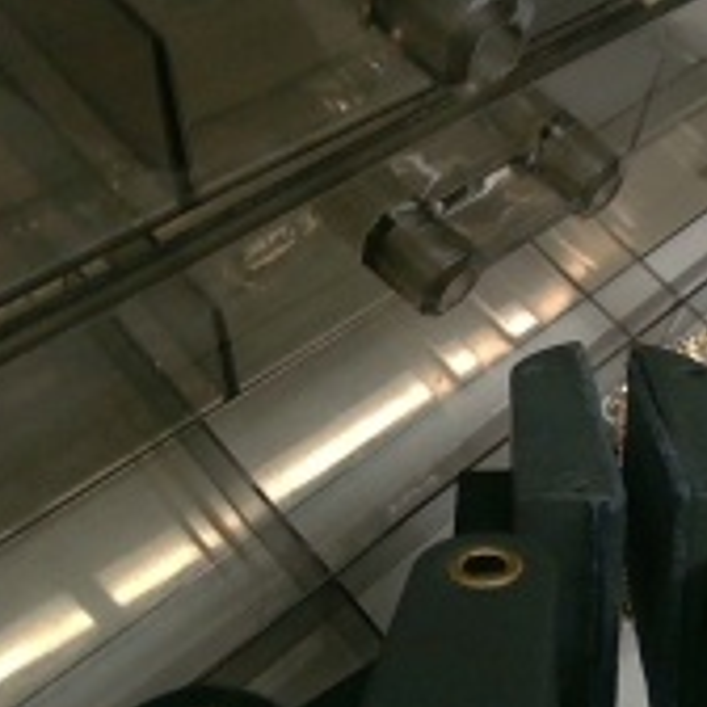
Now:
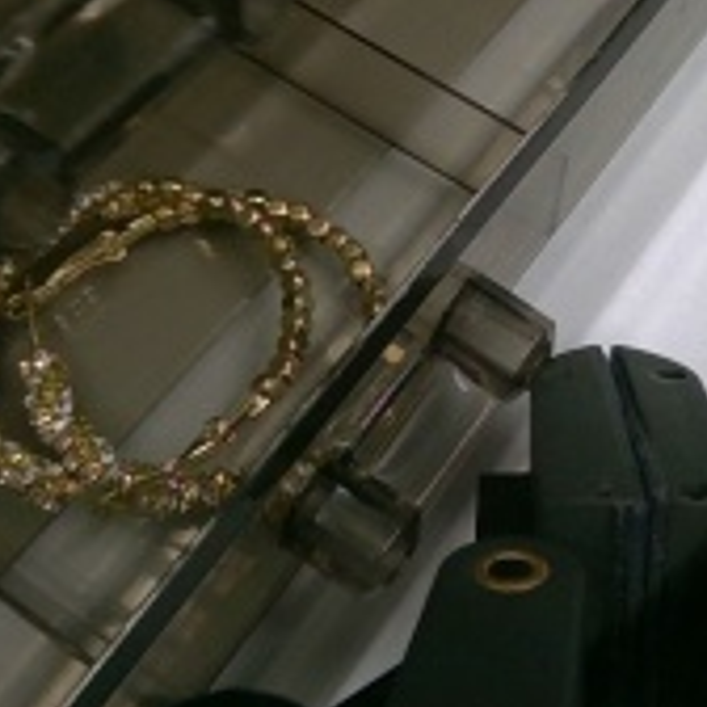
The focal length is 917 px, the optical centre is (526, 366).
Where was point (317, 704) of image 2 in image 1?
on the gripper
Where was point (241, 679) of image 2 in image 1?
on the gripper
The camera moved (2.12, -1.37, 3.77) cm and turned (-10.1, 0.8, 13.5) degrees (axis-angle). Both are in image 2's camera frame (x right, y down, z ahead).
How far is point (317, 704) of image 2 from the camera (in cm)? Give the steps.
Same point in image 1: it moves with the camera, so can't triangulate
Depth: about 8.9 cm
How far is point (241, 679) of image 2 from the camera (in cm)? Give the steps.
Same point in image 1: it moves with the camera, so can't triangulate
Depth: about 8.9 cm
